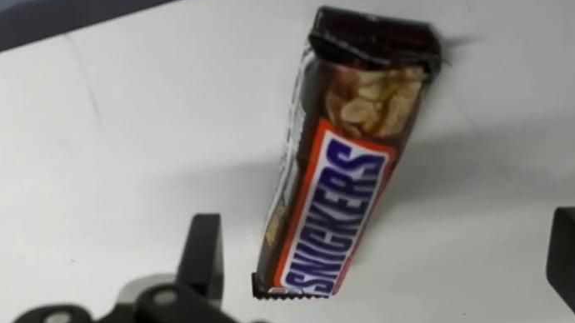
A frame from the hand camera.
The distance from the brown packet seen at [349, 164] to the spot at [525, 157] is 6.6 cm.
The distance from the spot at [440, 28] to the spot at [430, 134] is 3.7 cm.
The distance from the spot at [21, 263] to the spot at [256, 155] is 9.8 cm.
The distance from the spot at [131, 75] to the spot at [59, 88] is 2.0 cm.
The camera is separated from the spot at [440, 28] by 15.7 cm.
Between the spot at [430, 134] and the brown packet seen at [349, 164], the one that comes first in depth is the brown packet seen at [349, 164].
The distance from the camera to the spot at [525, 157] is 19.1 cm.
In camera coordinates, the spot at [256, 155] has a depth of 18.1 cm.
